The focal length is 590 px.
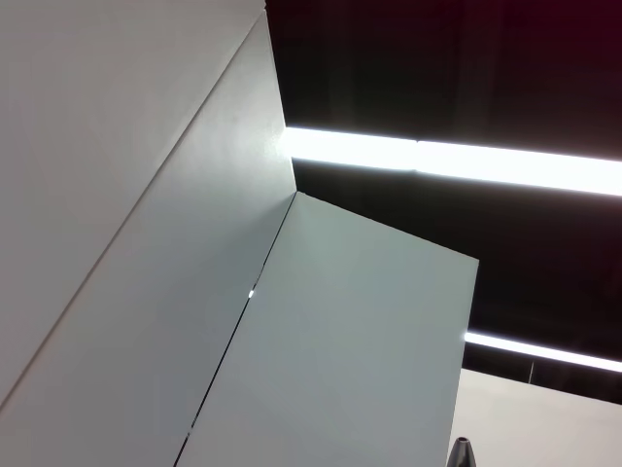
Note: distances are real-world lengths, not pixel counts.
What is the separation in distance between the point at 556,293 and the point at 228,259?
384.3 cm

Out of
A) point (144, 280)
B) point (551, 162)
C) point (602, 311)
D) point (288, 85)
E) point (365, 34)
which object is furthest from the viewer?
point (602, 311)

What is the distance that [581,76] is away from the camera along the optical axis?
2.92 m

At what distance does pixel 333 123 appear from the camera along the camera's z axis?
12.451 feet

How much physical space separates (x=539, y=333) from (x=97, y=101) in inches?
186.83

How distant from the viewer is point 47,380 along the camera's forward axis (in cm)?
60.4

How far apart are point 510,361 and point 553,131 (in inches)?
102.93

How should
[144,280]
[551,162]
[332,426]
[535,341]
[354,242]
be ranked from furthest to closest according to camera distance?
1. [535,341]
2. [551,162]
3. [354,242]
4. [332,426]
5. [144,280]

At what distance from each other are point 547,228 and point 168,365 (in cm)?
341.1

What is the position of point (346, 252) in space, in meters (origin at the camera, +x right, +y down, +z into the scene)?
(0.084, 0.033, 1.181)

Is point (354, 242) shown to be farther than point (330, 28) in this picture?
No

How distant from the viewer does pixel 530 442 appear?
4027 mm

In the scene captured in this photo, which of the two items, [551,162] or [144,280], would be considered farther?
[551,162]

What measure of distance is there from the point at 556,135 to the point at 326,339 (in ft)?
8.71

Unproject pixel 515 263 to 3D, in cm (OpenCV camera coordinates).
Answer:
(147.7, 19.0, 416.8)

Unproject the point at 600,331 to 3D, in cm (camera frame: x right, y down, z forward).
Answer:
(221.2, 71.3, 447.6)

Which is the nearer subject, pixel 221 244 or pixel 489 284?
pixel 221 244

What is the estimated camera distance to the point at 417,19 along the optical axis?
3.01 m

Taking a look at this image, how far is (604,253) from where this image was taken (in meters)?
3.80

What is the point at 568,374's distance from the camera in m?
5.10

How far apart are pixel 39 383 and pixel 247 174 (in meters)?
0.51

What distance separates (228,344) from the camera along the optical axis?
3.423 feet

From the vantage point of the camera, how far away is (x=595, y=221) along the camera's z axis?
359.8 centimetres
